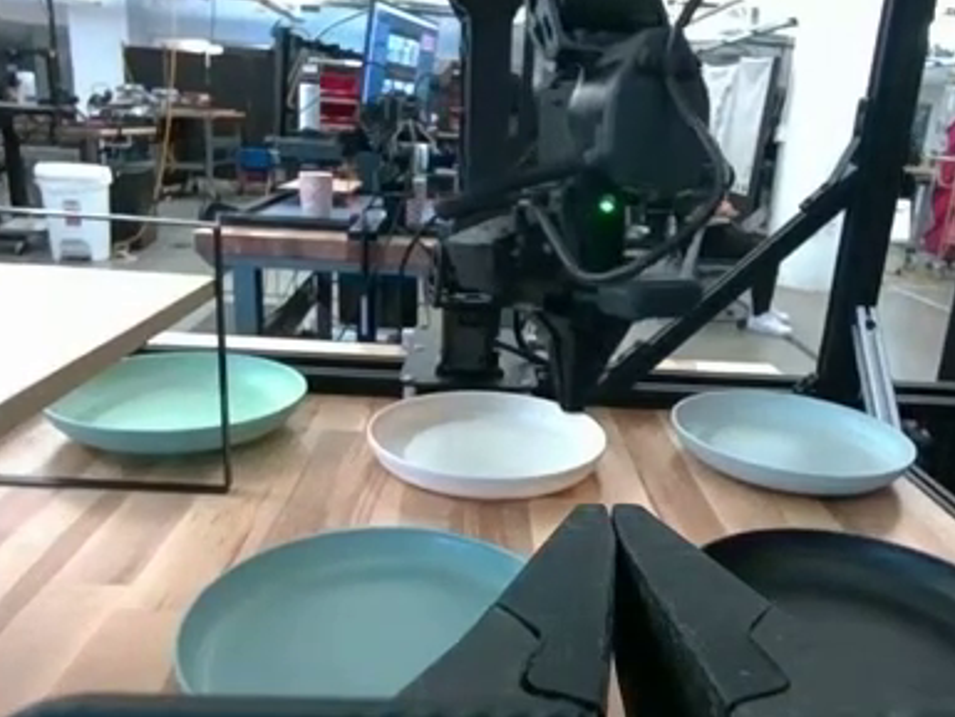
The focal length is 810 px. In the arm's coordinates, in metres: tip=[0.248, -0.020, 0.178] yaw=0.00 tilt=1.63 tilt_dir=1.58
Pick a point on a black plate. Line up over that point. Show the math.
Black plate: pixel (916, 633)
Going straight down, the gripper lands: below the picture
Error right in the picture ~ 0.201 m
Error up in the picture ~ 0.284 m
Picture right, in the arm's axes = (cos(yaw), sin(yaw)) = (cos(0.00), sin(0.00)) = (1.000, 0.000)
Picture up, in the arm's axes = (-sin(yaw), cos(yaw)) = (0.000, 1.000)
Move = error right * picture right + error up * picture up = 0.201 * (1.000, 0.000) + 0.284 * (0.000, 1.000) = (0.201, 0.284) m
Goal = tip + move = (0.248, -0.020) + (0.201, 0.284) = (0.449, 0.264) m
Distance to move = sqrt(0.201**2 + 0.284**2) = 0.348 m
Lined up before the move (within 0.02 m)? 0.348 >= 0.02, so no
